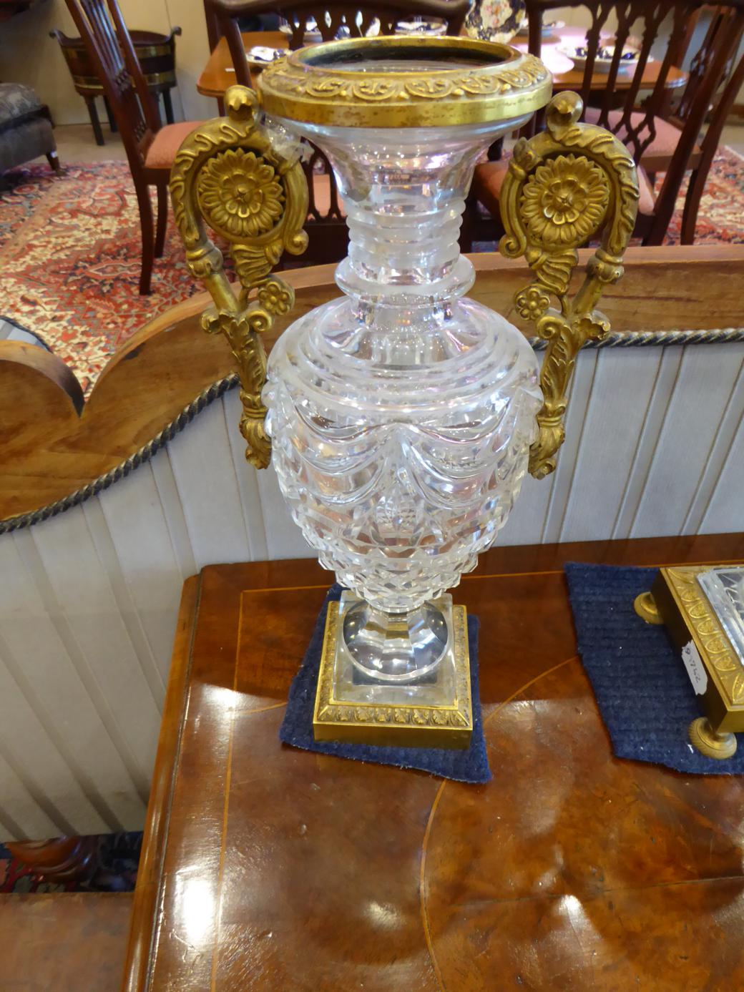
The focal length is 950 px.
1. what is distance of the blue felt mat at (378, 754) to the camera
I need it in centimeters.
In this image, the depth of the blue felt mat at (378, 754) is roughly 65.4 centimeters.
2. For this image, determine the depth of the cut glass urn at (400, 340). I need it in centimeters.
Seen from the camera, the cut glass urn at (400, 340) lies at a depth of 53.5 centimeters.
3. Give me the range from the camera to the spot at (489, 591). I need it in centimeters.
The distance between the lens and the spot at (489, 591) is 78.3 centimeters.
4. depth of the crystal vase body at (403, 394)
I need it in centimeters.
The crystal vase body at (403, 394) has a depth from the camera of 51.7 centimeters.
5. What's the camera depth reading for the spot at (482, 723)? I need it in centimeters.
From where the picture was taken, the spot at (482, 723) is about 67.6 centimeters away.
6. I want to know how far the blue felt mat at (378, 754) is from the cut glass urn at (400, 340). I need it in centimeters.
The straight-line distance between the blue felt mat at (378, 754) and the cut glass urn at (400, 340) is 29.2 centimeters.
